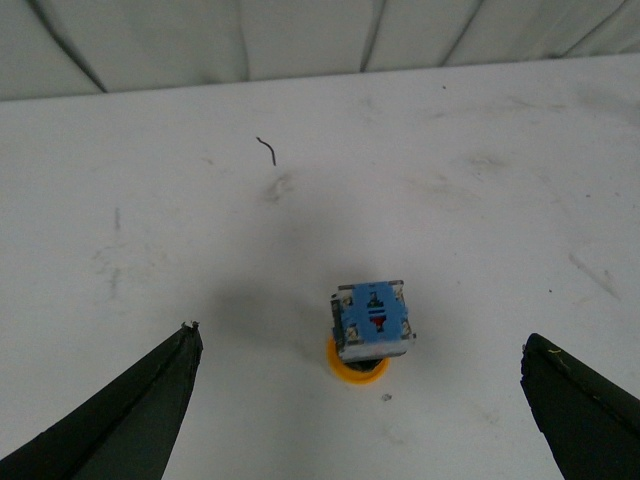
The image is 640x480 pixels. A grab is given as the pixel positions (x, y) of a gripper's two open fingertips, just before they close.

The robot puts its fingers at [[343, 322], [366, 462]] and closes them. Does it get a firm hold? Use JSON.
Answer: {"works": false, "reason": "finger_hits_object"}

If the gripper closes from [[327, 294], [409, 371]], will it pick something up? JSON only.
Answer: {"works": true}

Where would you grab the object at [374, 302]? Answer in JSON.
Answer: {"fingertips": [[308, 337], [417, 329]]}

